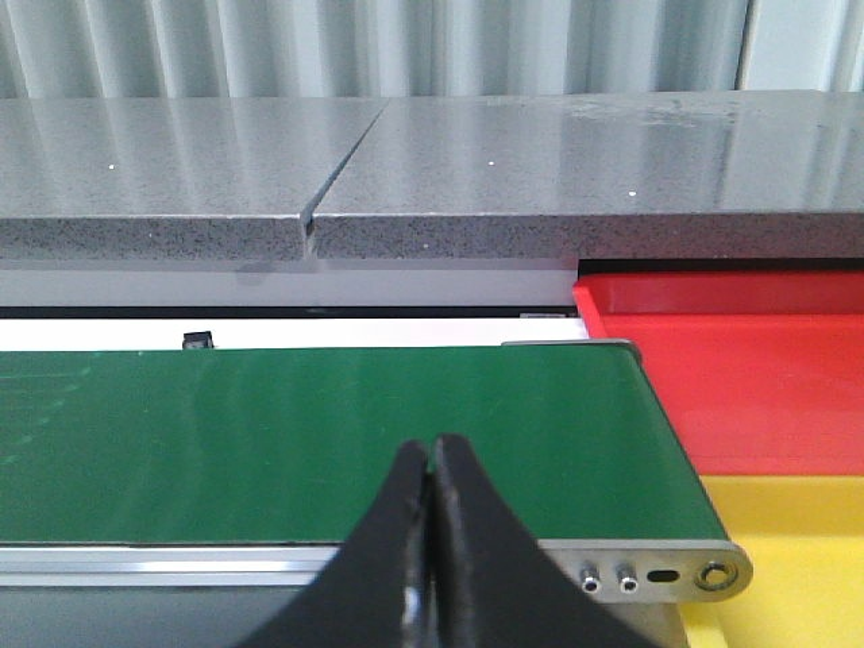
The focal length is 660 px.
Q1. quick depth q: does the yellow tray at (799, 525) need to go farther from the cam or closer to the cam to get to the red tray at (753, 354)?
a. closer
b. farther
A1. b

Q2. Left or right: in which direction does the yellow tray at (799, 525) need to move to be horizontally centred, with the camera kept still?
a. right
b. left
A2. b

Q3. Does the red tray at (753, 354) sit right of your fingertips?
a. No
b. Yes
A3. b

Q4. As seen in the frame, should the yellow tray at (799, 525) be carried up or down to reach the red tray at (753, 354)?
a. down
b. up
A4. b

